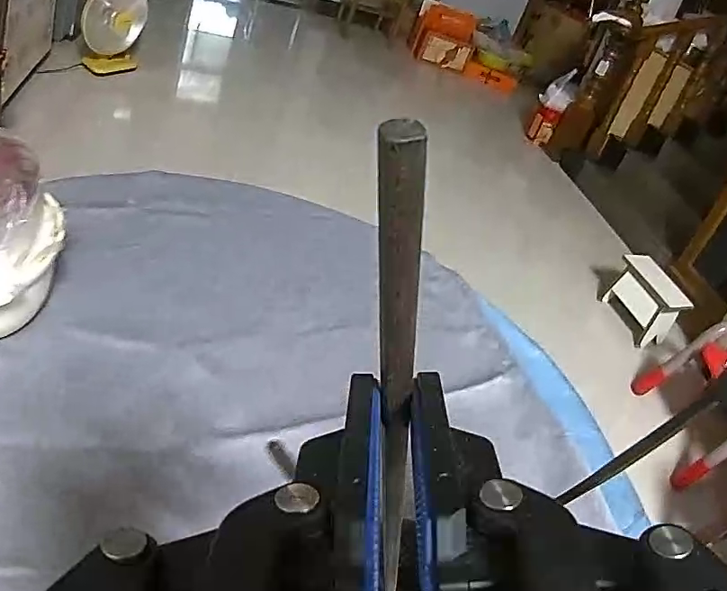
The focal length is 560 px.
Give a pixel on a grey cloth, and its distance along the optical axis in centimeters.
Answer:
(118, 422), 41.9 centimeters

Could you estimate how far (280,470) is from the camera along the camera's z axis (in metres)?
0.44

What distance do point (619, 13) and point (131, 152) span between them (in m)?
2.47

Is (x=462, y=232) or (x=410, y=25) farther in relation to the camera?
(x=410, y=25)

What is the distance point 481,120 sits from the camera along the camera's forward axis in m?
3.19

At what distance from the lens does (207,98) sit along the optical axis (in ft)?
7.50

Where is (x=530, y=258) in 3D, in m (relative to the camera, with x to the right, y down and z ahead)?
(0.648, -0.139, 2.083)

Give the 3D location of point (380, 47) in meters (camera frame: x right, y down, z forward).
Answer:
(0.113, -1.801, 3.753)

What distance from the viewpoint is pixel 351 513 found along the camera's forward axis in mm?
88

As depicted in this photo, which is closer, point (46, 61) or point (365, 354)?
point (365, 354)

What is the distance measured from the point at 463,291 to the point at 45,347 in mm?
497

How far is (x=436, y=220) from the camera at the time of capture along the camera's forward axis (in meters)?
2.08

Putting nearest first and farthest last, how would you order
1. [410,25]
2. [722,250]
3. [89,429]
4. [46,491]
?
[46,491] < [89,429] < [722,250] < [410,25]

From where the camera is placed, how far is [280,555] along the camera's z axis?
3.03 inches

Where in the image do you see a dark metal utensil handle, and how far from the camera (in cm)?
(401, 242), 10.7 cm

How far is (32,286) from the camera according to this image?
413 mm

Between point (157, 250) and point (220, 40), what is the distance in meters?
2.79

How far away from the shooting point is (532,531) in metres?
0.08

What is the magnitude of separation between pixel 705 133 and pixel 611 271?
1462 mm
